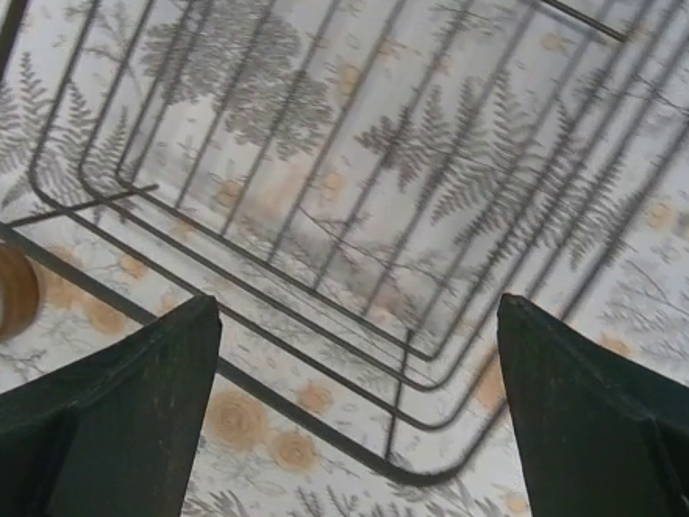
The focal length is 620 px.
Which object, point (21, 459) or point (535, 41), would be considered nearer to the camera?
point (21, 459)

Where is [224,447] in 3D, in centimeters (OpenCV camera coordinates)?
(-7.7, 12.0, 40.0)

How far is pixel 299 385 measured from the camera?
0.381m

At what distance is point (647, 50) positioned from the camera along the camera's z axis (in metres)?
0.305

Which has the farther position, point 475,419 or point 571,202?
point 475,419

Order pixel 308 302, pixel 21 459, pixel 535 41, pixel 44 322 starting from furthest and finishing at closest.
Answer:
pixel 44 322 → pixel 308 302 → pixel 535 41 → pixel 21 459

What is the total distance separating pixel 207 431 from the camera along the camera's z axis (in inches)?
15.74

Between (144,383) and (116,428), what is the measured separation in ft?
0.037

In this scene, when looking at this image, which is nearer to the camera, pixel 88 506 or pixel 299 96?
pixel 88 506

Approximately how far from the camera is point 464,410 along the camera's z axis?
0.363 m

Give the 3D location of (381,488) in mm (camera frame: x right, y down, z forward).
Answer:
(23, 141, 384)

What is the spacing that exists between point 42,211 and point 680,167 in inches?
14.82

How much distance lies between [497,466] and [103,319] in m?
0.261

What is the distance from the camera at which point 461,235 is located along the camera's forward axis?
1.125 feet

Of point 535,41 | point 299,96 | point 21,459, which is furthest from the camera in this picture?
point 299,96

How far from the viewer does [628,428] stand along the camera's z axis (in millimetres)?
76

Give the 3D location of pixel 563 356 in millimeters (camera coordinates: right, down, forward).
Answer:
(36, 16, 102)

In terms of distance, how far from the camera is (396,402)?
0.367 m

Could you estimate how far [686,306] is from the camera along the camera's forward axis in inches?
12.86

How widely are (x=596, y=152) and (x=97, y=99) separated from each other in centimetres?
29.0

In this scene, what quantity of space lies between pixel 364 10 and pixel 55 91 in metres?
0.196

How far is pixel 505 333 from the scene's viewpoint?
145 millimetres

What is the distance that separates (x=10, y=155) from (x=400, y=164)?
24.8cm
